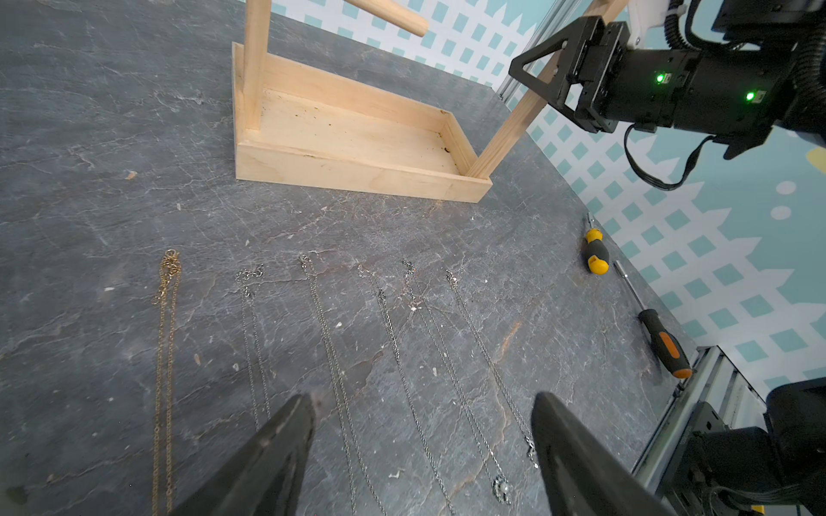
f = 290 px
> how much the gripper must go left-right, up-down and front-back for touching the pendant at x=503, y=491?
right: 65 millimeters / down: 163 millimeters / forward: 55 millimeters
